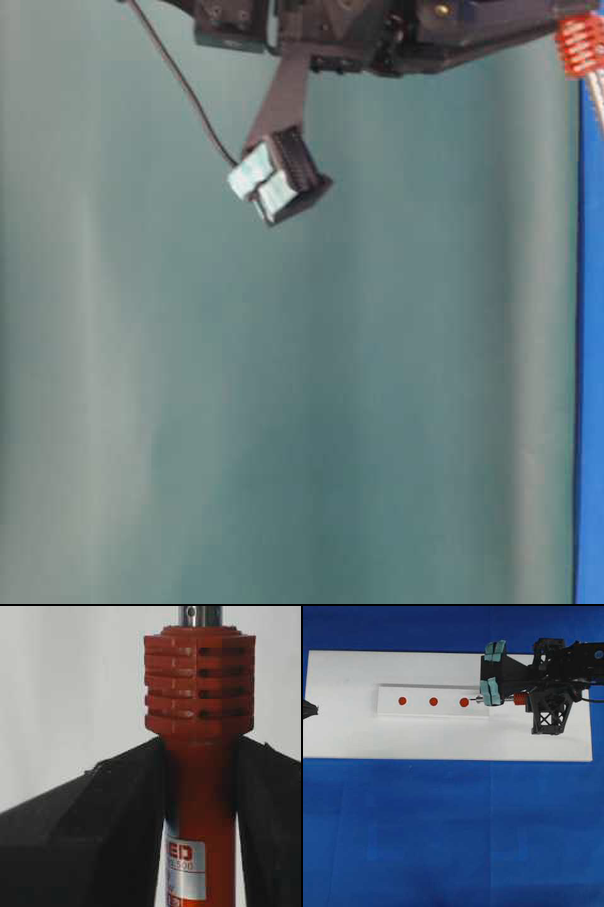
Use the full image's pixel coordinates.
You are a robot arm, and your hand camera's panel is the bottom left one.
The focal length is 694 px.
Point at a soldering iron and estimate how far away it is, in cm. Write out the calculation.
Pixel: (196, 781)
Edge pixels: (146, 710), (253, 710)
Apparent size = 253 - 146 = 107 px
Real size ≈ 2.4 cm
Distance from the camera = focal length · real size / apparent size = 694 · 2.4 / 107 = 15.6 cm
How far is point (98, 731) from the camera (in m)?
0.247
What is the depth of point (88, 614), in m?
0.229
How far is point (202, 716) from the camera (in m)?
0.147
